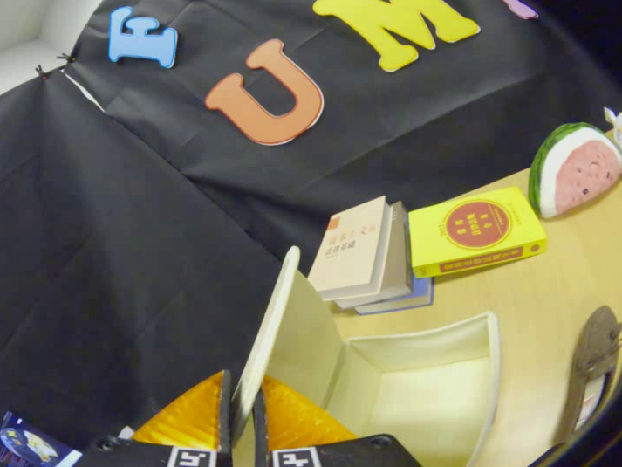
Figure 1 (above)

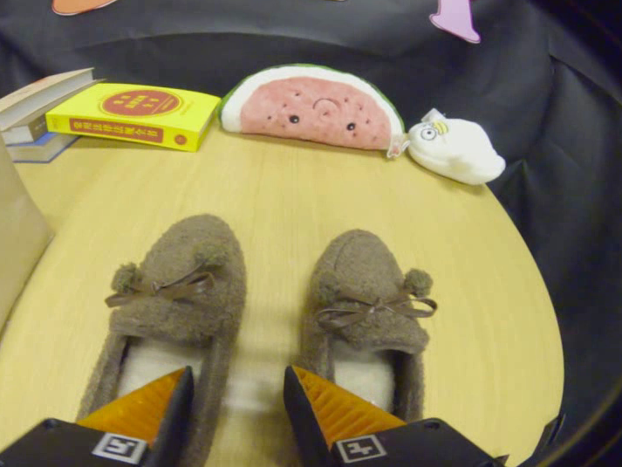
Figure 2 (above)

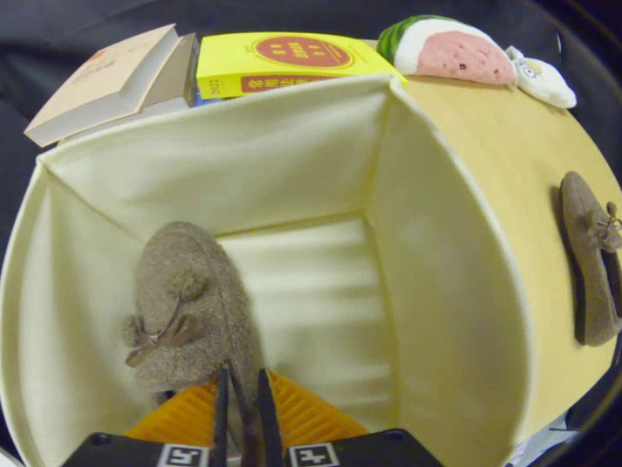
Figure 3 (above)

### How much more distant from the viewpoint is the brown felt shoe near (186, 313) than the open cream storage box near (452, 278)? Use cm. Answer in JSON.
{"result_cm": 2.7}

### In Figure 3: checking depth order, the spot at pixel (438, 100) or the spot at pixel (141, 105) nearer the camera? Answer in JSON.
{"result": "spot at pixel (141, 105)"}

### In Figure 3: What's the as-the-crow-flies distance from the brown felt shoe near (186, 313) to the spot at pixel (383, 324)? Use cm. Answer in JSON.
{"result_cm": 13.8}

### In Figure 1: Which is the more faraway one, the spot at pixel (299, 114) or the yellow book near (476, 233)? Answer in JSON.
{"result": "spot at pixel (299, 114)"}

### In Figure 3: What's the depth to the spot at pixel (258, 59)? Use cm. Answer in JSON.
{"result_cm": 28.1}

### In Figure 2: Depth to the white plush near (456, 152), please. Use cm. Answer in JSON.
{"result_cm": 43.5}

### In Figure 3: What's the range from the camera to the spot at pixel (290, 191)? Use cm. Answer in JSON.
{"result_cm": 17.9}

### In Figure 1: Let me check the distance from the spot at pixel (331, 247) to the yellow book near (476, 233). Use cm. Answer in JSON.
{"result_cm": 33.7}

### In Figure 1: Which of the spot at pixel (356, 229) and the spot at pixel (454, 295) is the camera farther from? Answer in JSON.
{"result": "spot at pixel (356, 229)"}

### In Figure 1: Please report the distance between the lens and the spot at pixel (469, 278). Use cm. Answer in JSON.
{"result_cm": 47.5}

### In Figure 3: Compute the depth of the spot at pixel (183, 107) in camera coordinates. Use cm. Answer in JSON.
{"result_cm": 25.5}

